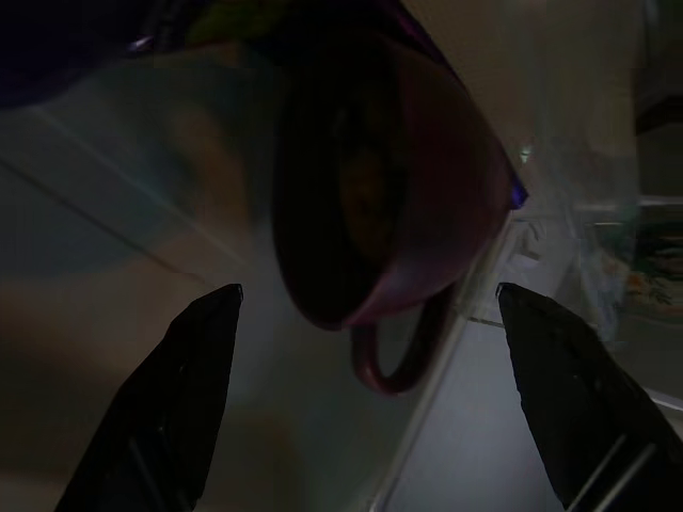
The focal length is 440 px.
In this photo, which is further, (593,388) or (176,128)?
(176,128)

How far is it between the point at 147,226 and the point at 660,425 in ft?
0.550

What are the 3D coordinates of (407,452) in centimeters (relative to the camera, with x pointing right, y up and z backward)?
(4.5, -14.4, -31.6)

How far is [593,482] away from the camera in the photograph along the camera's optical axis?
2.73 inches

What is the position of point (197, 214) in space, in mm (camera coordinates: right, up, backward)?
(-62, 17, -184)

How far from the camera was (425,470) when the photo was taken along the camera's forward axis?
13.13 inches

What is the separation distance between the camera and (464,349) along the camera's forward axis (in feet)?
1.114

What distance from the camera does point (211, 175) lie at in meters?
0.185

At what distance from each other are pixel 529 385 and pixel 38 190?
157mm

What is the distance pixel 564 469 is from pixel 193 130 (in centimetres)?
16.5

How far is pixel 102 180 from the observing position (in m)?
0.156

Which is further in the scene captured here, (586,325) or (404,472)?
(404,472)

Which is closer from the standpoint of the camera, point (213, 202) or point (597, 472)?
point (597, 472)

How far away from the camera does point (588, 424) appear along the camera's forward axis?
7.1cm

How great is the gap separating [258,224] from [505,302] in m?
0.131

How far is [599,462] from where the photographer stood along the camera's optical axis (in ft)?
0.225

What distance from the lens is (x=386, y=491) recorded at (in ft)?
1.011
